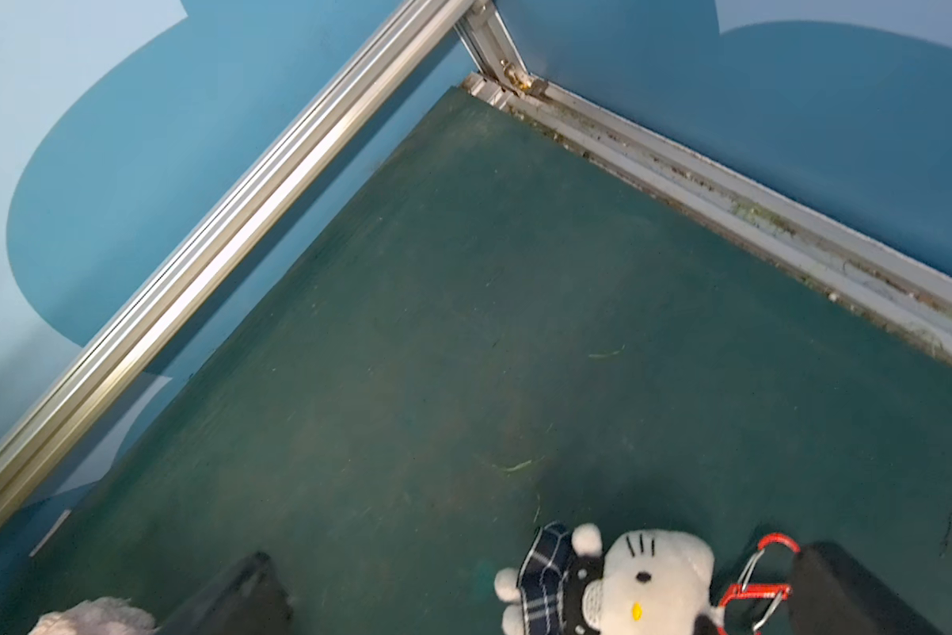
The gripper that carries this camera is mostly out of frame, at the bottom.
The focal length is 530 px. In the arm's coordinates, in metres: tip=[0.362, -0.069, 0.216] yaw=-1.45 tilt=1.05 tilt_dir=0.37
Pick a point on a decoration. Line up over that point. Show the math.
Decoration: pixel (634, 610)
Where the gripper would land: (699, 610)
Gap right in the picture: about -0.026 m
Gap up in the picture: about 0.000 m
Picture right, in the arm's axes = (cos(yaw), sin(yaw)) = (cos(-1.45), sin(-1.45)) = (0.121, -0.993)
Picture up, in the arm's axes = (-sin(yaw), cos(yaw)) = (0.993, 0.121)
Move = gap right * picture right + gap up * picture up = -0.026 * (0.121, -0.993) + 0.000 * (0.993, 0.121) = (-0.003, 0.026) m
Goal = tip + move = (0.362, -0.069) + (-0.003, 0.026) = (0.359, -0.043) m
Distance to move = sqrt((-0.003)^2 + 0.026^2) = 0.026 m
Lined up before moving (within 0.02 m)? 0.026 >= 0.02, so no
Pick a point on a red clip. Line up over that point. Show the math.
Red clip: pixel (755, 588)
Where the gripper would land: (699, 610)
Gap right in the picture: about 0.023 m
Gap up in the picture: about 0.009 m
Picture right, in the arm's axes = (cos(yaw), sin(yaw)) = (cos(-1.45), sin(-1.45)) = (0.121, -0.993)
Picture up, in the arm's axes = (-sin(yaw), cos(yaw)) = (0.993, 0.121)
Move = gap right * picture right + gap up * picture up = 0.023 * (0.121, -0.993) + 0.009 * (0.993, 0.121) = (0.012, -0.022) m
Goal = tip + move = (0.362, -0.069) + (0.012, -0.022) = (0.374, -0.091) m
Distance to move = sqrt(0.012^2 + (-0.022)^2) = 0.025 m
Lined up before moving (within 0.02 m)? 0.025 >= 0.02, so no
